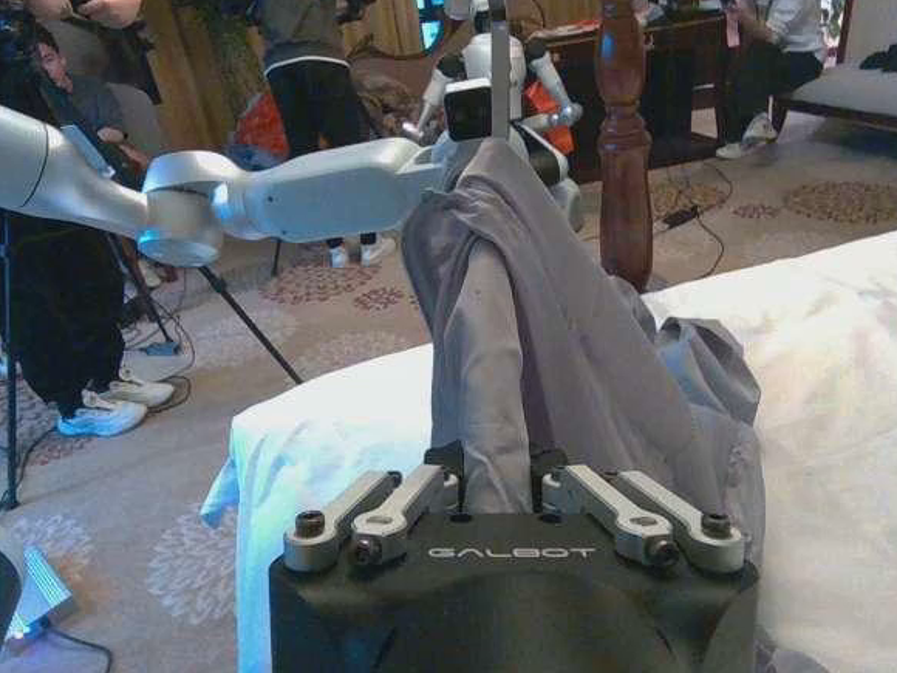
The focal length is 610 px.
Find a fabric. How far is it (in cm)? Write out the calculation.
Pixel: (789, 8)
Opposite edges: (762, 14), (819, 9)
Size in the image = √((819 − 762)² + (14 − 9)²) = 57 px
Physical size ≈ 28.7 cm
Depth = focal length × physical size / size in the image = 610 × 28.7 / 57 = 307.1 cm
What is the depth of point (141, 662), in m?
1.19
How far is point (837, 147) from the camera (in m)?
3.52
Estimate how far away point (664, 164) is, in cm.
362.1
